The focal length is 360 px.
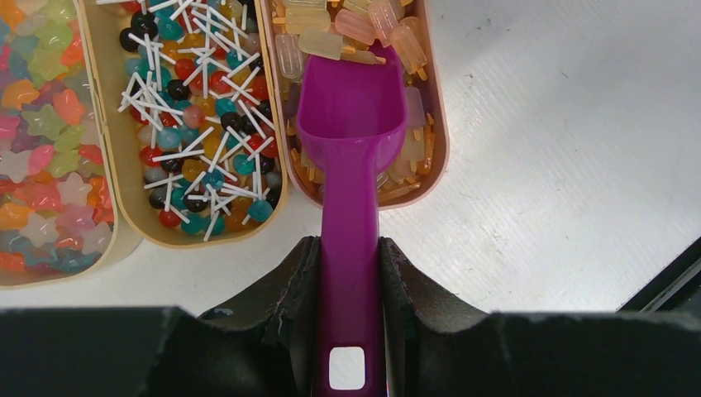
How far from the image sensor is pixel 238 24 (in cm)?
23.2

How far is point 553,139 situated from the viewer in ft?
0.89

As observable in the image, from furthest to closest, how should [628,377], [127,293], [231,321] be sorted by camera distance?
[127,293], [231,321], [628,377]

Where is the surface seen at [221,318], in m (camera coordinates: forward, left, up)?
(0.069, 0.026, -0.022)

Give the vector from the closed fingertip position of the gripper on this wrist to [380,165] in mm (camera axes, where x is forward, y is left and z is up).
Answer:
(23, -14, 36)

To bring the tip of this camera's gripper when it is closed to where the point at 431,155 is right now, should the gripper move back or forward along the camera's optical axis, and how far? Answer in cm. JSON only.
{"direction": "forward", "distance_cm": 8.3}

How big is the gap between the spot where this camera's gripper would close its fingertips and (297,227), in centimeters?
11.9

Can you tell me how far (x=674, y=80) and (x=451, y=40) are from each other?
178 mm

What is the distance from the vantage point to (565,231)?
10.84 inches

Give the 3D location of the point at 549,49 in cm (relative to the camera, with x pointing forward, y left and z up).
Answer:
(26.8, -14.6, 11.5)

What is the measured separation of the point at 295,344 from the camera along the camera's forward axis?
76 millimetres

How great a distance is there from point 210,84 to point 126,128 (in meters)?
0.06

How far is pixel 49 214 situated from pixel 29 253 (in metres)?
0.03

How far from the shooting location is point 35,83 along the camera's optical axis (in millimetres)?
226

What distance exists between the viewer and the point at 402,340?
7.2cm

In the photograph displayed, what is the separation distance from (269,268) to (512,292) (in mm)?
185

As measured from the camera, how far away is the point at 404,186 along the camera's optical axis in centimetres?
23.5

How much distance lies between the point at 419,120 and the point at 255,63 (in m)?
0.11

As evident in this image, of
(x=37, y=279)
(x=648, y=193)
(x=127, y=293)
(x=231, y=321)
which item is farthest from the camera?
(x=648, y=193)

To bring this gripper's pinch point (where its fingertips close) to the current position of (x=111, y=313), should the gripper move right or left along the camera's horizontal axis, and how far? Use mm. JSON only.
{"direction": "left", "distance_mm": 22}

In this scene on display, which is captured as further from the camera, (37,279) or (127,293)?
(127,293)

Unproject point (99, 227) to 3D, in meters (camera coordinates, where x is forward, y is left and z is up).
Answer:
(0.222, 0.160, -0.016)

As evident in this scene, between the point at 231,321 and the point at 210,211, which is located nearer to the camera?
the point at 231,321

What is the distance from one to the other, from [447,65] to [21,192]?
29.4 cm

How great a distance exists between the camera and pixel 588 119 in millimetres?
272

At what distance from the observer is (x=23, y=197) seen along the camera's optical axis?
0.719 feet

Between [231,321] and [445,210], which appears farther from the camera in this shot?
[445,210]
